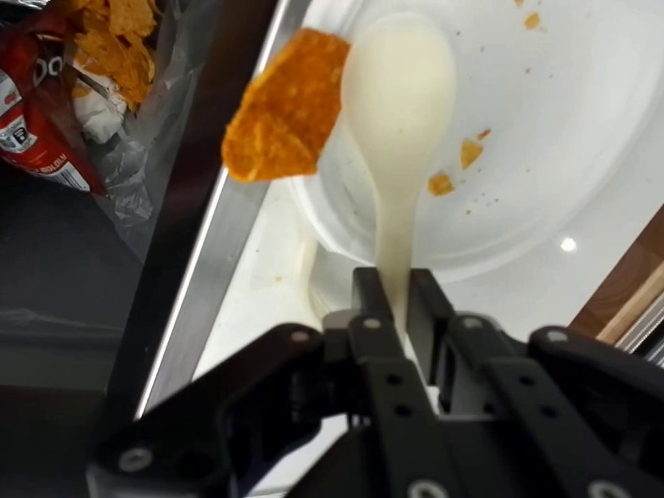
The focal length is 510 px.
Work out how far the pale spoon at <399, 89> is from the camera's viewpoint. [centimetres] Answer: It's 16.6 cm away.
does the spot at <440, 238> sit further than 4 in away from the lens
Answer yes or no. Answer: yes
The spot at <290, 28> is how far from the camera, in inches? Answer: Roughly 6.0 in.
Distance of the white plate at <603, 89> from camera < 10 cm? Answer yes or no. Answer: no
